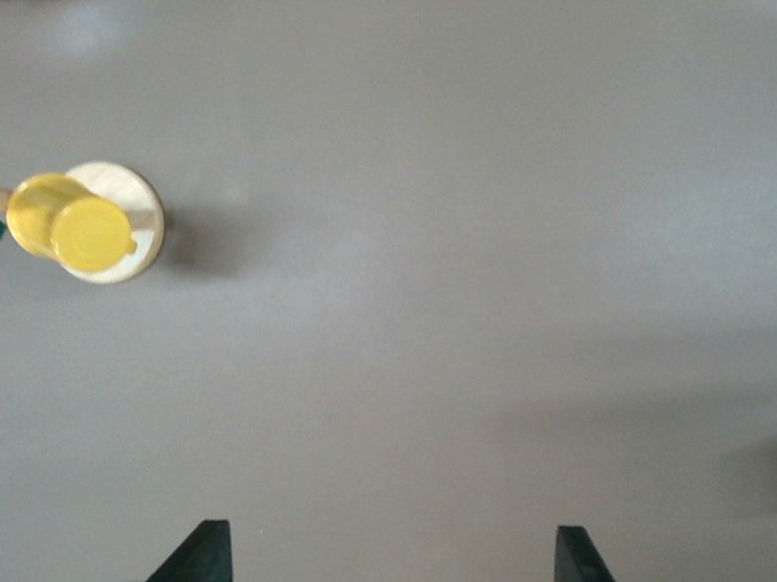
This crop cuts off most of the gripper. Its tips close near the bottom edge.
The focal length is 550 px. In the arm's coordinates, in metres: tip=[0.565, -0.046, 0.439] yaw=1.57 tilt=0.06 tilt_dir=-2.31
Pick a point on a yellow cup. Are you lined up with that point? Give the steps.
Yellow cup: at (59, 221)
Where the gripper would land: (437, 384)
Error right in the picture ~ -0.300 m
Error up in the picture ~ 0.157 m
Picture right, in the arm's axes = (cos(yaw), sin(yaw)) = (cos(1.57), sin(1.57)) = (0.001, 1.000)
Picture up, in the arm's axes = (-sin(yaw), cos(yaw)) = (-1.000, 0.001)
Move = error right * picture right + error up * picture up = -0.300 * (0.001, 1.000) + 0.157 * (-1.000, 0.001) = (-0.157, -0.300) m
New position = tip + move = (0.565, -0.046) + (-0.157, -0.300) = (0.408, -0.346) m
Length of the move = sqrt((-0.157)**2 + (-0.300)**2) = 0.339 m
Lined up (within 0.02 m)? 0.339 >= 0.02, so no
